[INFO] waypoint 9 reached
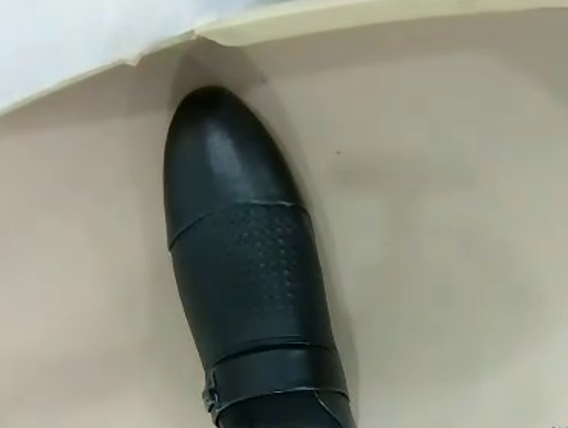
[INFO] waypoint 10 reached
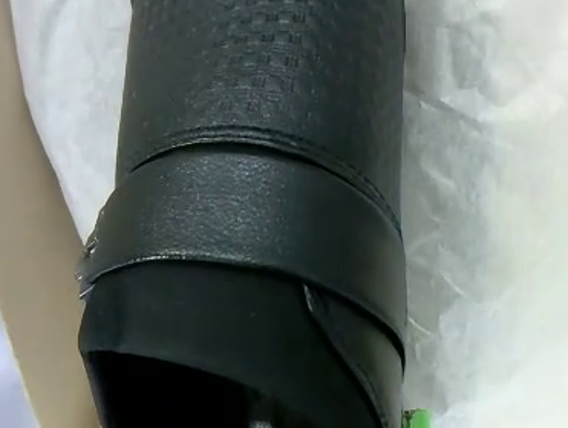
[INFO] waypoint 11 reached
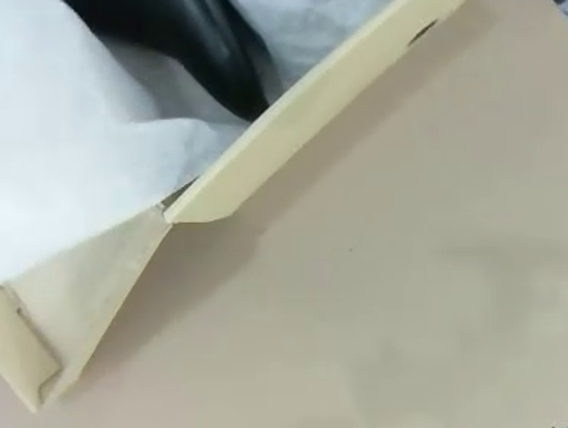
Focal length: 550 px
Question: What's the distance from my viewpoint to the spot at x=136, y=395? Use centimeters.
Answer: 39.0

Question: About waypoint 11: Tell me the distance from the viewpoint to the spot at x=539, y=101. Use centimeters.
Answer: 33.9

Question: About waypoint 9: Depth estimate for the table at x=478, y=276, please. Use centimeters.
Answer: 33.5

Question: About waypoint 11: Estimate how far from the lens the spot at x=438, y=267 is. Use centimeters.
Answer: 35.2

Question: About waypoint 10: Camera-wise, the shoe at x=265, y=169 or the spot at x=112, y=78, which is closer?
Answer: shoe at x=265, y=169

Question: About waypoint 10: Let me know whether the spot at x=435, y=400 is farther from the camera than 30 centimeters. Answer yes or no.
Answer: No

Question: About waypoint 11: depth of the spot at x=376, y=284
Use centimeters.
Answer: 35.9

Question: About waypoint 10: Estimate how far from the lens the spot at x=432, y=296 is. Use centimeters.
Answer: 17.5

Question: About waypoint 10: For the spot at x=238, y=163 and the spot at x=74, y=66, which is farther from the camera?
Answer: spot at x=74, y=66

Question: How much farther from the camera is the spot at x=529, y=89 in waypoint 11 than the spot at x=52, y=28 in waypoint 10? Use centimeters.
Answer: 12.1

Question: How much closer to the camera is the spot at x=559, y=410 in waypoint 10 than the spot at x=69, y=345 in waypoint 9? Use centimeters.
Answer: 16.9

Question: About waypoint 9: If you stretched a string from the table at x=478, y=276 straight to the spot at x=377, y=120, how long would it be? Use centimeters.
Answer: 11.8

